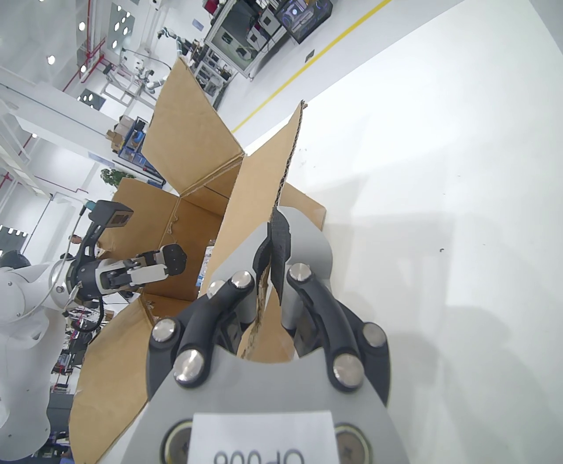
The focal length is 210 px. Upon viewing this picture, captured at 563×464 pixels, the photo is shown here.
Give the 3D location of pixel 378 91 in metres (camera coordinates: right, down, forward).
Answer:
(0.173, -0.219, 0.334)

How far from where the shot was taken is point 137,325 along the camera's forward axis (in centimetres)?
28.8

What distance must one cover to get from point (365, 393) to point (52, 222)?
26.018 feet

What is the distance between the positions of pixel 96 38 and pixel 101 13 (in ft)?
2.004

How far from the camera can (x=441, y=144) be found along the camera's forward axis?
229mm

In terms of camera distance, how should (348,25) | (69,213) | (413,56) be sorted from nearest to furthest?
(413,56) → (348,25) → (69,213)

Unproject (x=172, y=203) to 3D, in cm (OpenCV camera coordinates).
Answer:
(-21.5, -4.4, 44.7)

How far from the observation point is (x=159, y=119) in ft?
1.017

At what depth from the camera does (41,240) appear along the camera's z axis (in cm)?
511.9

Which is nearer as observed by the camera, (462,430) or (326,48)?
(462,430)

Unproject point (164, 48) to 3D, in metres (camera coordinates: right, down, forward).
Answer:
(-2.456, -3.973, 4.519)

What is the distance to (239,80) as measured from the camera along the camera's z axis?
417.0 cm

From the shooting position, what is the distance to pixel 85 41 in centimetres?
477.9

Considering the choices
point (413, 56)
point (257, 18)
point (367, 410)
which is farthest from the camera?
point (257, 18)

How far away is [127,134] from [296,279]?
6.005m

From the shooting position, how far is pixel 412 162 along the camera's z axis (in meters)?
0.251

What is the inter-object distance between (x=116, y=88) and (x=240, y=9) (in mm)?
4081

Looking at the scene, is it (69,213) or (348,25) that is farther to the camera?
(69,213)

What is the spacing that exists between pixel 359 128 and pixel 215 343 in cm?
37.5

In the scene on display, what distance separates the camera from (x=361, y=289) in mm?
249

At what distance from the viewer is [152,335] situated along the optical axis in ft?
0.215

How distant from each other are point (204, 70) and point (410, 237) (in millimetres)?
5547

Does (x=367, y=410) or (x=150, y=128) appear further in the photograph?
(x=150, y=128)
